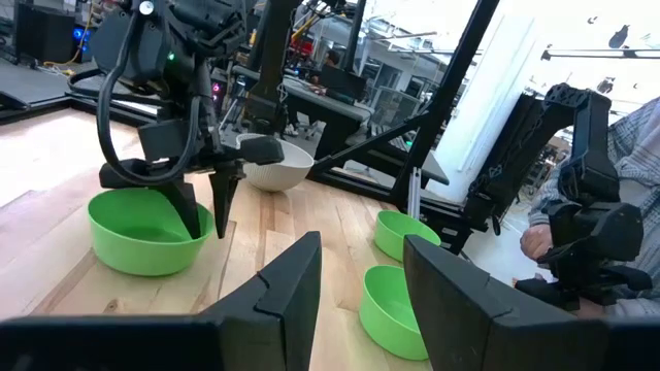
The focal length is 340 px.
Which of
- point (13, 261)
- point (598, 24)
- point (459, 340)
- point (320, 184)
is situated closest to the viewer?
point (459, 340)

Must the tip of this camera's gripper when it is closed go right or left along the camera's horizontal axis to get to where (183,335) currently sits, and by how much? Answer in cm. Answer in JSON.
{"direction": "left", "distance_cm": 2.6}

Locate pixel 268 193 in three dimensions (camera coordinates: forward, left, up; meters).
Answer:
(0.628, 0.120, -0.007)

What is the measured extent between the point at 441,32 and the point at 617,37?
5.227 ft

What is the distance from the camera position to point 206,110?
0.329 metres

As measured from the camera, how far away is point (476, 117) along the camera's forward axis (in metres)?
3.330

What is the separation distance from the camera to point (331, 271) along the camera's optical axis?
468 mm

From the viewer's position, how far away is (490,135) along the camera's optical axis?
328.5 centimetres

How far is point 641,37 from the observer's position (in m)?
2.821

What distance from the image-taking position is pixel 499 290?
6.8 centimetres

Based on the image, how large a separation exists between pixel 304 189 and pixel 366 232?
173 millimetres

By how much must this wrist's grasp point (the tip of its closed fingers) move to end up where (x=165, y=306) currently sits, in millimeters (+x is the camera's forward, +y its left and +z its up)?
(197, 165, -89)

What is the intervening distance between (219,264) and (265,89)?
39.3cm

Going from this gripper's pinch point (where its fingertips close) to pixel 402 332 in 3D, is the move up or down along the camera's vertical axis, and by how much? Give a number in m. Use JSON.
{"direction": "down", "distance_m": 0.125}

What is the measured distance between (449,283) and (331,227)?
52.5 cm

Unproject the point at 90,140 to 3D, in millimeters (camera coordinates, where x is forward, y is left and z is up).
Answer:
(548, 402, 81)

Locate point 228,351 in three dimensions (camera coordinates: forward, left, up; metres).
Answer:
(0.036, 0.011, -0.018)

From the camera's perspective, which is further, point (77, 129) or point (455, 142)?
point (455, 142)

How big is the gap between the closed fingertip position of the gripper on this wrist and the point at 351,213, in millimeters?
576

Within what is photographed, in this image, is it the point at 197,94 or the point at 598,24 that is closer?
the point at 197,94

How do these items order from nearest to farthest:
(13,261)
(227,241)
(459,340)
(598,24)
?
(459,340)
(13,261)
(227,241)
(598,24)

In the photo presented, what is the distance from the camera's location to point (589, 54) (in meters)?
3.038

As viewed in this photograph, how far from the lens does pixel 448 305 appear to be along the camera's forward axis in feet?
0.244

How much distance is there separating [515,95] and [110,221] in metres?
3.521

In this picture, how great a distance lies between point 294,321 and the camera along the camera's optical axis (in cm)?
6.6

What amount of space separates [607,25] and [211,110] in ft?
12.787

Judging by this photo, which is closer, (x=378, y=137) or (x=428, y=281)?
(x=428, y=281)
